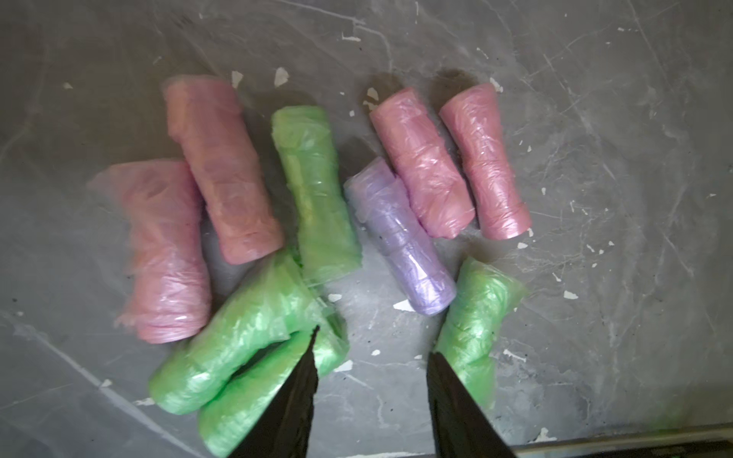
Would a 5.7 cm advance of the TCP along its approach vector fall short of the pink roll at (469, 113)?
Yes.
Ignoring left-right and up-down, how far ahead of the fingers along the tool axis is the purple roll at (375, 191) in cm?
9.3 cm.
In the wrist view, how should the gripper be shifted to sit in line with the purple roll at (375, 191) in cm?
Right 0.4 cm, up 3.0 cm.
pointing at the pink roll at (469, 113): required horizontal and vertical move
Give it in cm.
Right 6.7 cm, up 7.1 cm.
